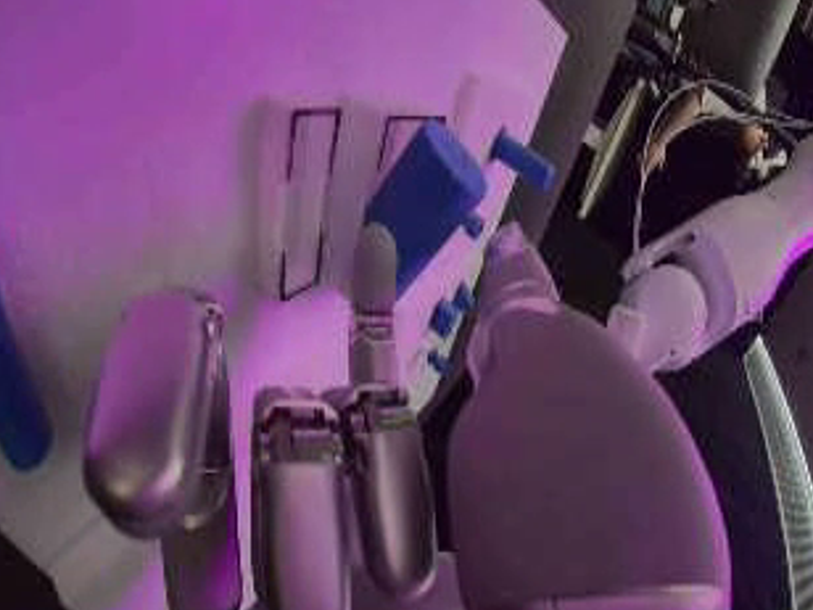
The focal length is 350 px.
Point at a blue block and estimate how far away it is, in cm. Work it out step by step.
Location: (436, 183)
Edges: (386, 179), (450, 234)
Span in pixels = √((450 − 386)² + (234 − 179)²) = 84 px
Physical span ≈ 2.9 cm
Distance = focal length × physical span ÷ span in pixels = 350 × 2.9 ÷ 84 = 12.1 cm
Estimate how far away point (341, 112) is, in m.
0.099
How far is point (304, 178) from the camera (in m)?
0.103
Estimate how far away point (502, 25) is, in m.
0.164
